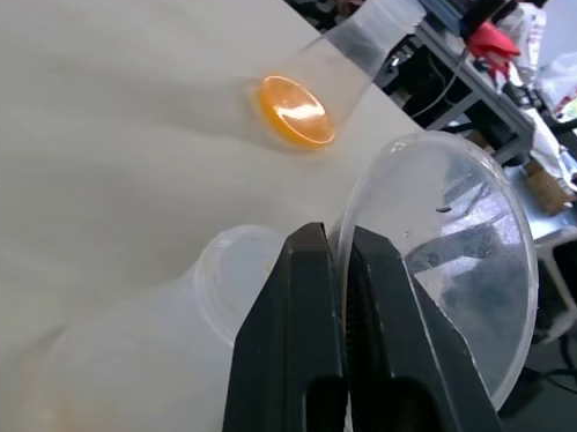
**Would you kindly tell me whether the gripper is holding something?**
Yes, the gripper is holding a clear plastic cup by its rim.

**From where the camera stands, is the point near x=455, y=241 or point x=334, y=126 closer?**
the point near x=455, y=241

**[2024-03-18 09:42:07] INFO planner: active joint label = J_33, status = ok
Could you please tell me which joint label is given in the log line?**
The joint label given in the log line is J_33.

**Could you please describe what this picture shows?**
A dark two-fingered gripper holds the rim of a clear plastic cup above a pale tabletop, with other translucent containers nearby and a cluttered area in the background.

**Between point x=334, y=259 and point x=268, y=140, how much farther out is the latter?**
34.9 centimeters

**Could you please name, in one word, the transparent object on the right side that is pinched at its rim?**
Cup

**Range to point x=322, y=149?**
48.1 centimeters

**Say the depth of point x=56, y=419.**
20.5 centimeters

